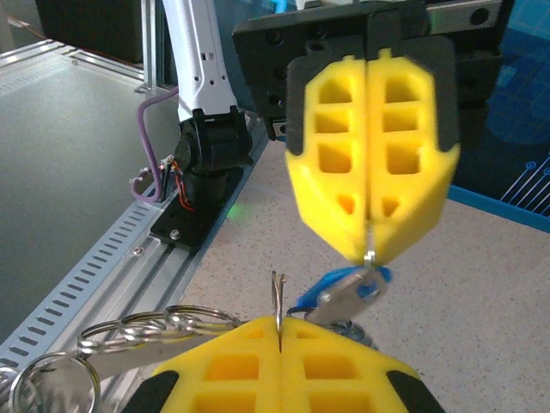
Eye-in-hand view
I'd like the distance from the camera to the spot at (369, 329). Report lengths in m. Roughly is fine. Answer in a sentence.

Along the camera's viewing axis, the spot at (369, 329) is 0.42 m out.

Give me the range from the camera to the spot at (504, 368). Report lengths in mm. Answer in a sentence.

In this image, the depth of the spot at (504, 368) is roughly 421 mm.

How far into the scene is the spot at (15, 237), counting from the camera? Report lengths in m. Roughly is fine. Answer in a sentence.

The spot at (15, 237) is at a depth of 0.40 m.

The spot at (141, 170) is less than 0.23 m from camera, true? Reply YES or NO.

NO

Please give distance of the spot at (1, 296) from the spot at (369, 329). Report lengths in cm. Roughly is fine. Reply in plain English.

Straight-line distance, the spot at (1, 296) to the spot at (369, 329): 42 cm.

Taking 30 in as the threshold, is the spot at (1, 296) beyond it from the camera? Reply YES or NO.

NO

